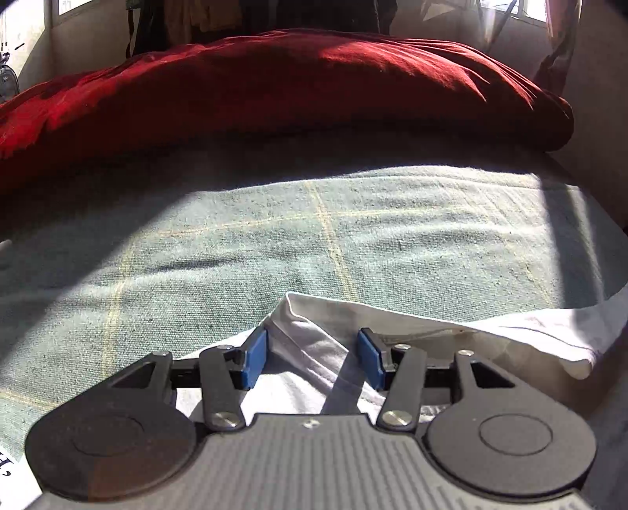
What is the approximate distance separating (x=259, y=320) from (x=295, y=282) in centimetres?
3.5

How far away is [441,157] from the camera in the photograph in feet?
1.063

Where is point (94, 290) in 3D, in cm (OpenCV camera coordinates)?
(-15.9, 2.0, 17.1)

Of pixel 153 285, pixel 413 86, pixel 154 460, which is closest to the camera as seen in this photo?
pixel 154 460

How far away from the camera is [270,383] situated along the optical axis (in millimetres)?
134

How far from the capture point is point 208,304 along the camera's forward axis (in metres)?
0.171

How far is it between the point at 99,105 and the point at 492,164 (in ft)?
1.743

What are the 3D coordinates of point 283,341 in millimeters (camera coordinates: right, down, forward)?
(-13, 38, 141)

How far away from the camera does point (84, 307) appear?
16.1 cm

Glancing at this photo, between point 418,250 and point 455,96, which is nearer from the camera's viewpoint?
point 418,250

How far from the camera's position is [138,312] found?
0.163 m

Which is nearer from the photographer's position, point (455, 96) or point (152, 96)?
point (152, 96)

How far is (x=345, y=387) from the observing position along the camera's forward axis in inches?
5.01

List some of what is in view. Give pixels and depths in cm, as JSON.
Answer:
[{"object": "grey-green checked bed cover", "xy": [275, 235], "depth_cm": 21.3}, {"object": "bulky red quilt", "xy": [275, 86], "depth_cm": 29.2}, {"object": "shirt", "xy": [393, 326], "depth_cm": 14.0}]

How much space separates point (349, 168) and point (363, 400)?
22.8cm

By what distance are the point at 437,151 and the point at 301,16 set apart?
1.363 meters

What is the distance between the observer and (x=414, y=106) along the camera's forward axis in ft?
1.104

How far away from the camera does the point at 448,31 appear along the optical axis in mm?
1607
